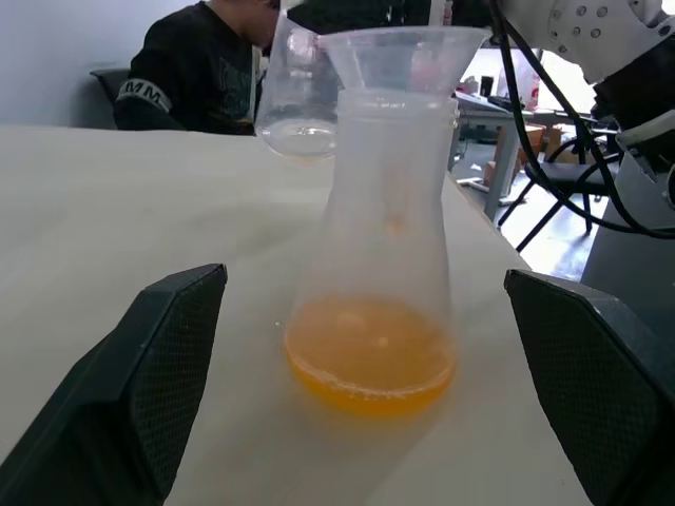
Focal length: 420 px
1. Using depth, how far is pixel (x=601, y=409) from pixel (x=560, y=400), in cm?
1.1 centimetres
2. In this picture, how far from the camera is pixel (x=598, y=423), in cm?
6.7 centimetres
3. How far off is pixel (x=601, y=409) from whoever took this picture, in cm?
6.6 centimetres
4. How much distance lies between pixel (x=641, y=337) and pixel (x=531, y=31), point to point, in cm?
28.8 centimetres
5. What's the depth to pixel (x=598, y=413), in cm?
6.7 centimetres
